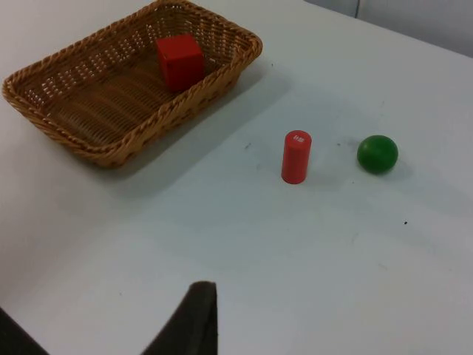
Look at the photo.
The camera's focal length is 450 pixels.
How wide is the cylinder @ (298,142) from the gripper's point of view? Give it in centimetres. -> Just about 2.7 cm.
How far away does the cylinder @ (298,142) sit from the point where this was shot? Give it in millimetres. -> It's about 475 mm away.
